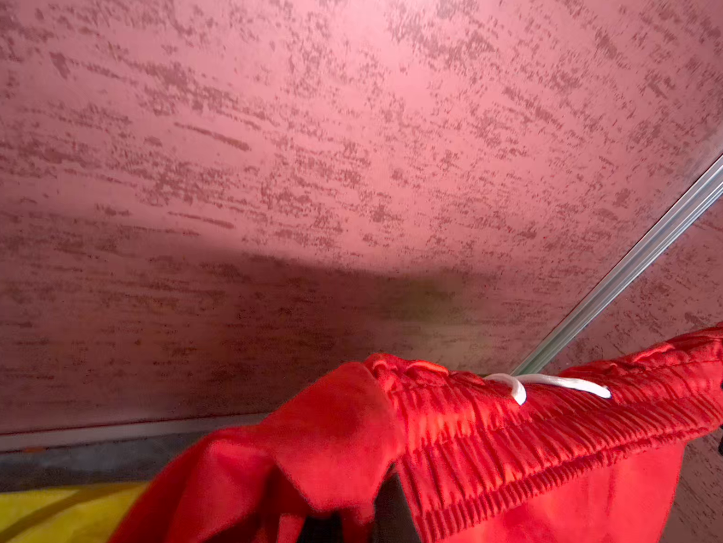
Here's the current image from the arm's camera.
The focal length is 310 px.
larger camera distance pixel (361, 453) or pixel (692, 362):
Pixel (692, 362)
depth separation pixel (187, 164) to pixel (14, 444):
5 inches
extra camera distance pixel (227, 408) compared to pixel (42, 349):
8 inches
